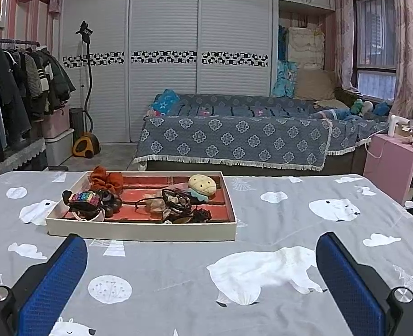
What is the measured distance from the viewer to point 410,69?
1.983m

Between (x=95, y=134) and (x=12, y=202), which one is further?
(x=95, y=134)

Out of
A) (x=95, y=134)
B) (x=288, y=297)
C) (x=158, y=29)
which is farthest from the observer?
(x=95, y=134)

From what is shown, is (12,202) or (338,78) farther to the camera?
(338,78)

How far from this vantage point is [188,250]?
433 mm

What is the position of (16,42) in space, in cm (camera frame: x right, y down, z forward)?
(-174.3, -113.4, 193.8)

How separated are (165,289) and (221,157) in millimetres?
1533

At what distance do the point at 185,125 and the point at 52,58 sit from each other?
175.4 cm

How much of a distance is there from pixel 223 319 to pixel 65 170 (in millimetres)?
3000

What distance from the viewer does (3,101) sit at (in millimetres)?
1571

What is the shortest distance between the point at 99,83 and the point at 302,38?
9.787 ft

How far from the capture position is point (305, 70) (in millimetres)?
3706

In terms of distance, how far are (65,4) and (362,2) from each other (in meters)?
4.182

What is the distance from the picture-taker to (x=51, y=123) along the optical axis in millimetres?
2715

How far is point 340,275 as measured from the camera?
0.279 feet

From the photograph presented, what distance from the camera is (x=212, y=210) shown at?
21.98 inches

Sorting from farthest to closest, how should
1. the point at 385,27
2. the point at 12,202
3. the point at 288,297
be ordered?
1. the point at 385,27
2. the point at 12,202
3. the point at 288,297

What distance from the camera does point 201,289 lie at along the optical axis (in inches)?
13.67

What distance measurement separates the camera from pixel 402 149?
154.7cm

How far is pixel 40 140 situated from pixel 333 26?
4.081m

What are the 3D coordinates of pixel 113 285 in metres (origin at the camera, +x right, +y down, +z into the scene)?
(-0.125, 0.161, 0.341)

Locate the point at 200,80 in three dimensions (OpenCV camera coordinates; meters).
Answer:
(-0.085, -1.187, 3.663)

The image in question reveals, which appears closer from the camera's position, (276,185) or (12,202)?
(12,202)
